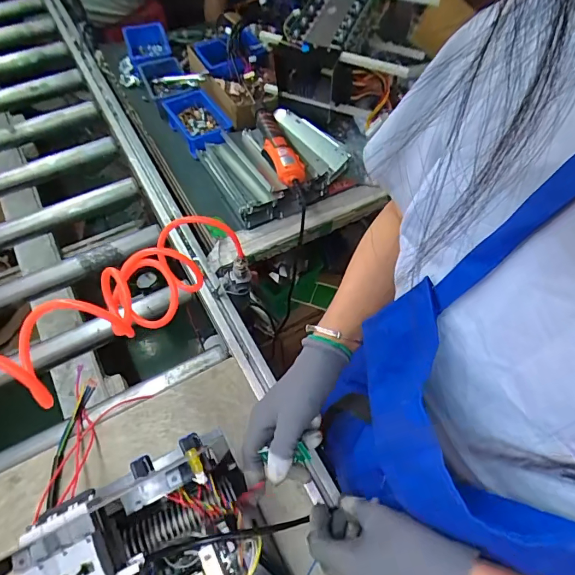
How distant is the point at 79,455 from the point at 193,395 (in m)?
0.172

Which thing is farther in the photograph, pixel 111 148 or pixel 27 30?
pixel 27 30

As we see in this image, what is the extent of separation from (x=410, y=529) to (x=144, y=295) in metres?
0.557

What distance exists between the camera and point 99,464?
59.8cm

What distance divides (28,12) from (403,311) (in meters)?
1.731

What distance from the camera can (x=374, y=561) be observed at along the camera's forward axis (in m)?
0.370

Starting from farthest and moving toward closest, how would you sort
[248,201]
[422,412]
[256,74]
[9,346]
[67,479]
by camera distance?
[9,346], [256,74], [248,201], [67,479], [422,412]

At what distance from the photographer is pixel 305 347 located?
450mm

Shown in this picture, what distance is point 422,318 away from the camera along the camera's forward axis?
29.7cm

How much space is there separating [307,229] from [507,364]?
0.590 meters

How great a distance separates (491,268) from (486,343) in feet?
0.159

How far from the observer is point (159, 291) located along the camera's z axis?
75.8cm

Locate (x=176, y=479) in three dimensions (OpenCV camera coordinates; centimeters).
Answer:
(-8.4, 14.6, 32.2)

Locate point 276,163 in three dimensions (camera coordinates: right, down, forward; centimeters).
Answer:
(-2.0, -21.9, 75.0)

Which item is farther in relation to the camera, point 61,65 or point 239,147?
point 61,65

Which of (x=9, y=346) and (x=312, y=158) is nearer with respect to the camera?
(x=312, y=158)

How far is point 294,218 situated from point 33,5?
4.115 ft

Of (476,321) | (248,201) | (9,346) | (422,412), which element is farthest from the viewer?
(9,346)

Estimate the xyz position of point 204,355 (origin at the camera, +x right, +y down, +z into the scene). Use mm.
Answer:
(-139, 112, 705)

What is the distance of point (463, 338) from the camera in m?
0.272

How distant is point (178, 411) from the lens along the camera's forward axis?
637 millimetres

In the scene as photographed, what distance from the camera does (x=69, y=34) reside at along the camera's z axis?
1.269 m

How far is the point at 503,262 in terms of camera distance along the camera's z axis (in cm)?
23.1
